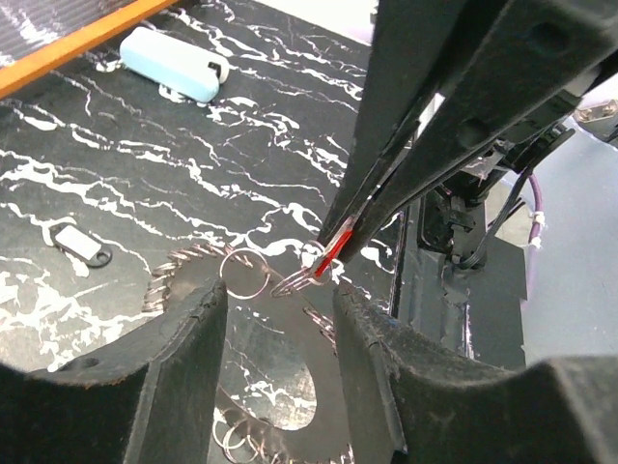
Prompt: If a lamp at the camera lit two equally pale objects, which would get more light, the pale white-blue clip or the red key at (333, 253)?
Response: The red key

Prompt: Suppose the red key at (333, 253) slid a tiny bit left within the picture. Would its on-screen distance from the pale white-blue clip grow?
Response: No

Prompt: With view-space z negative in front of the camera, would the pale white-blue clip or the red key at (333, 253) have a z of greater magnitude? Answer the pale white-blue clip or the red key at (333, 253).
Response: The pale white-blue clip

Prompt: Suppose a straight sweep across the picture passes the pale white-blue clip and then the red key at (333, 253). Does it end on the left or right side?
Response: Right

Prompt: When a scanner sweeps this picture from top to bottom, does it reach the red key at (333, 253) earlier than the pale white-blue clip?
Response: No

